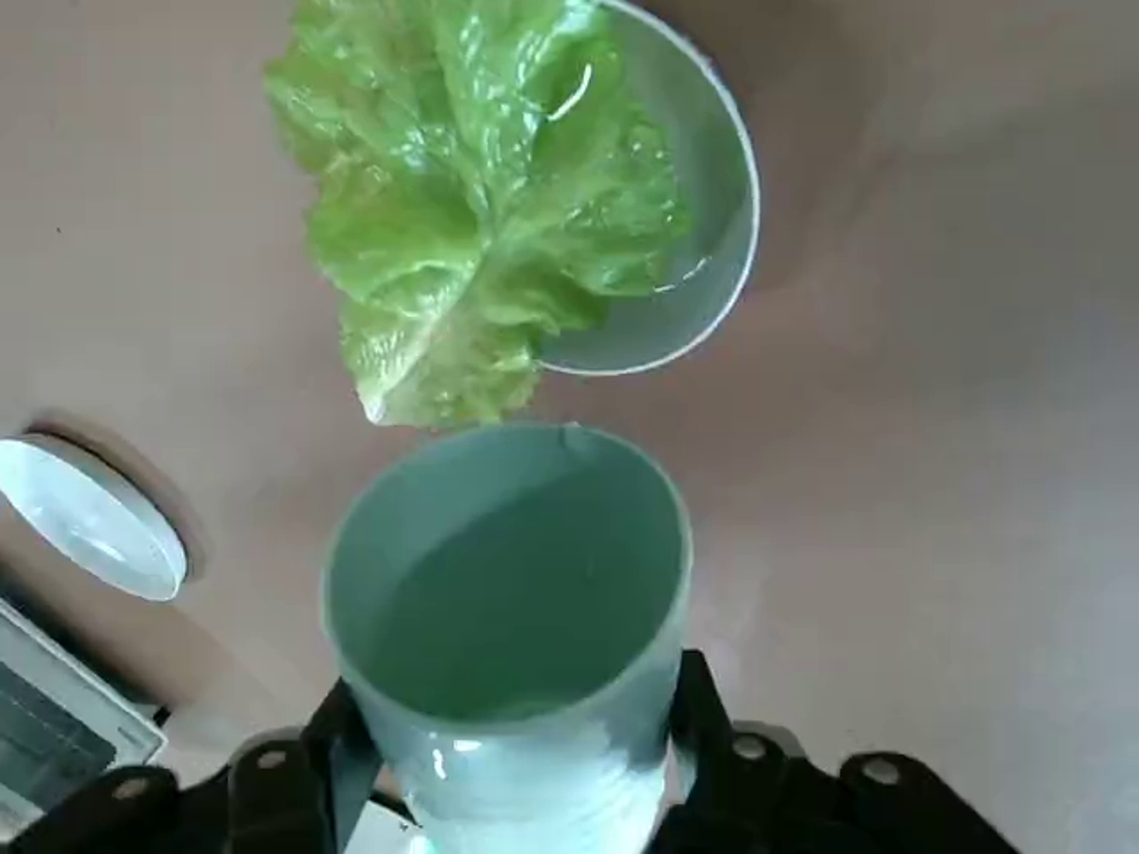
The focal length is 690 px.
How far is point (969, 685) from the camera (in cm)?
33.9
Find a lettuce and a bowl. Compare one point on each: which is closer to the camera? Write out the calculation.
Lettuce: pixel (484, 155), depth ≈ 20.0 cm
Bowl: pixel (646, 333), depth ≈ 23.1 cm
Comparison: 20.0 < 23.1
Closer: lettuce
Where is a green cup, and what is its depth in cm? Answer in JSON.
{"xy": [508, 573], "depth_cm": 16.7}
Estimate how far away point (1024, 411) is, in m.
0.24
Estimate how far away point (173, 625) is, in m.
0.68
